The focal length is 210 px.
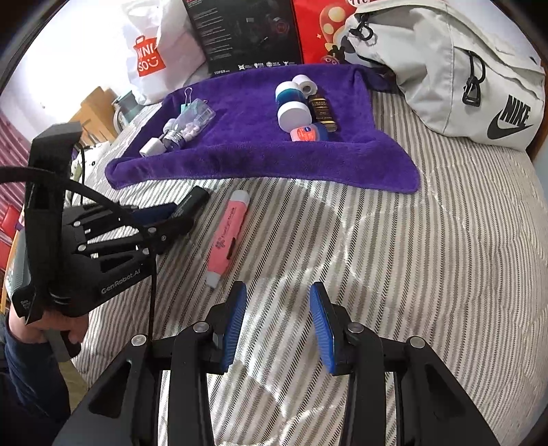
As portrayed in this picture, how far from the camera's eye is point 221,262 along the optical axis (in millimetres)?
159

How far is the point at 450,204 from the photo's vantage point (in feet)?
0.489

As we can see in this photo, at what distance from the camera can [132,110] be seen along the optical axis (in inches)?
17.08

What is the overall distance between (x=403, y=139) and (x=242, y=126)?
0.198m

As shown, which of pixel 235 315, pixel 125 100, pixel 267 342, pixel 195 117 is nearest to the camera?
pixel 235 315

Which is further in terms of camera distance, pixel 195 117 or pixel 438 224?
pixel 195 117

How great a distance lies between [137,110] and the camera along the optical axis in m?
0.440

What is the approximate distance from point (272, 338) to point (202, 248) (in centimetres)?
9.8

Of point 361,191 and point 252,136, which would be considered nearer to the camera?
point 361,191

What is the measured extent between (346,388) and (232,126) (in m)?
0.301

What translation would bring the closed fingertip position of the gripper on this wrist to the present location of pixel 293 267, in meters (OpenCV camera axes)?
(0.010, -0.011, 0.027)

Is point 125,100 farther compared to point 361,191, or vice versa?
point 125,100

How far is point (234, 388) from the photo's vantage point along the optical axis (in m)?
0.122

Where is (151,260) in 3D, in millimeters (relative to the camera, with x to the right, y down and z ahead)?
(-89, 19, 127)

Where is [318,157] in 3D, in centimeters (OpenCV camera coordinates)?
(3.3, -6.2, 16.3)

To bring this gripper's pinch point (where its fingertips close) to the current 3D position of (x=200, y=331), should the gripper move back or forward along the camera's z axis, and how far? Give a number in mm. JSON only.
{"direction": "back", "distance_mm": 58}

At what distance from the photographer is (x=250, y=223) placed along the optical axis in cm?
18.0

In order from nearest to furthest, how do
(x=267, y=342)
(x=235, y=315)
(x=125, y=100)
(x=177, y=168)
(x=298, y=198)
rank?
1. (x=235, y=315)
2. (x=267, y=342)
3. (x=298, y=198)
4. (x=177, y=168)
5. (x=125, y=100)

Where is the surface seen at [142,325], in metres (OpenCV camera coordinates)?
(-0.128, 0.086, 0.155)

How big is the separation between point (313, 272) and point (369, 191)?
8.7 cm

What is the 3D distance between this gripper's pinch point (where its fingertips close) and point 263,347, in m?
0.045

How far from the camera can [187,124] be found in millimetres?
235

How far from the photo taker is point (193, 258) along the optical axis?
0.576 feet

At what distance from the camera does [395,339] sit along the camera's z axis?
0.384 feet

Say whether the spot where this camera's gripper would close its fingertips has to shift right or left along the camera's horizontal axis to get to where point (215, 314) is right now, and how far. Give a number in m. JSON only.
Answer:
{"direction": "left", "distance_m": 0.029}

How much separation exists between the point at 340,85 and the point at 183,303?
33.5 centimetres

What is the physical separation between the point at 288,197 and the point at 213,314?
12.5 centimetres
